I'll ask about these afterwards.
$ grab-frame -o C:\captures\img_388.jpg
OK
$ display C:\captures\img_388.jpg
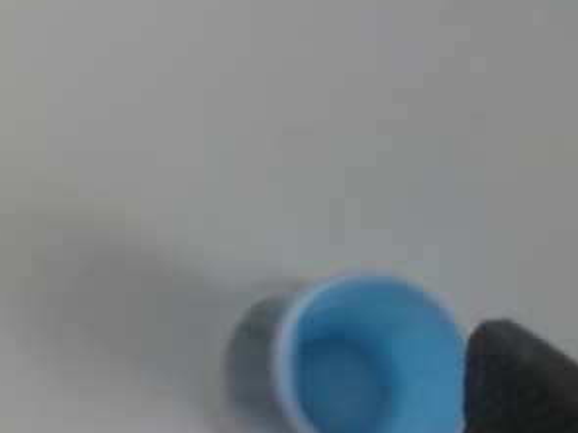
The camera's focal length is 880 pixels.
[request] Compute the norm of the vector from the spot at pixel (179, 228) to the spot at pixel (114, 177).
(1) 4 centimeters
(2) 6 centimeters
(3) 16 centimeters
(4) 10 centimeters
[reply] (1) 4 centimeters
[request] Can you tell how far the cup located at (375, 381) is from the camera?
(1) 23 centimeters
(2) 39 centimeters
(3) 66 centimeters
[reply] (2) 39 centimeters
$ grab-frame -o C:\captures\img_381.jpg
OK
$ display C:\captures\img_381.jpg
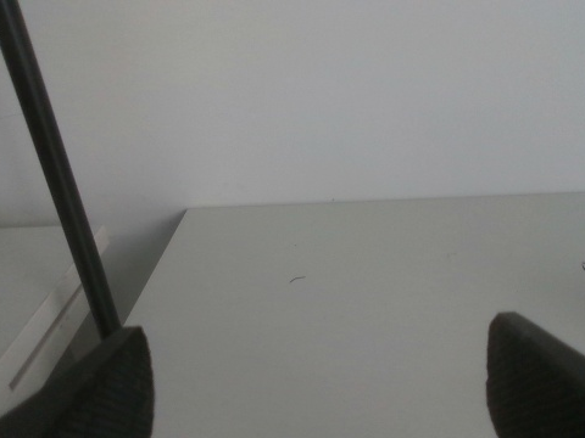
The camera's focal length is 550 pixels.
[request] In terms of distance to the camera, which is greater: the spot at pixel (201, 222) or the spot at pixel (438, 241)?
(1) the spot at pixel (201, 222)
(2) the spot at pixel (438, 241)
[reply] (1) the spot at pixel (201, 222)
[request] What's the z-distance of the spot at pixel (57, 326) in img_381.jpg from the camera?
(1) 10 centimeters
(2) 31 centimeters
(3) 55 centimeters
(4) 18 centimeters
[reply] (3) 55 centimeters
